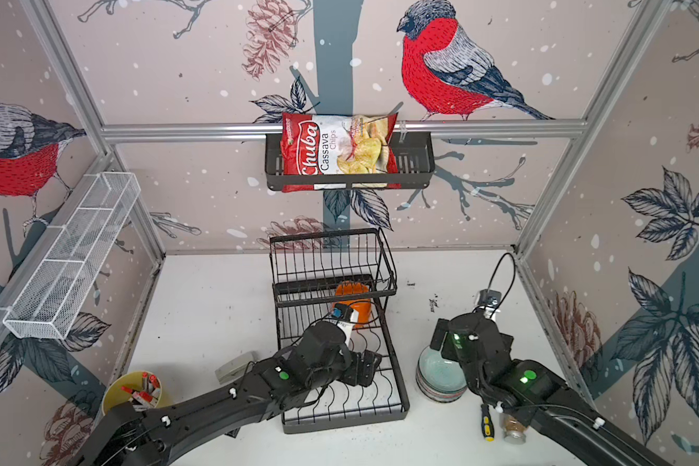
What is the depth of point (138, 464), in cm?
41.4
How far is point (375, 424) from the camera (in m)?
0.868
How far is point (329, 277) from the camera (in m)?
1.119
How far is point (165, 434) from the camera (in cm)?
45.0
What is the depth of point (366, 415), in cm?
89.0
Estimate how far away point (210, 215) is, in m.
1.162
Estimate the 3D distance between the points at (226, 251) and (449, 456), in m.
0.881
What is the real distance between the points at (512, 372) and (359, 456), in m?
0.424
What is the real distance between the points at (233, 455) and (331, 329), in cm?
43.9
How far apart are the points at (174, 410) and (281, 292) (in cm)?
62.6
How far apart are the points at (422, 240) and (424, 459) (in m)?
0.686
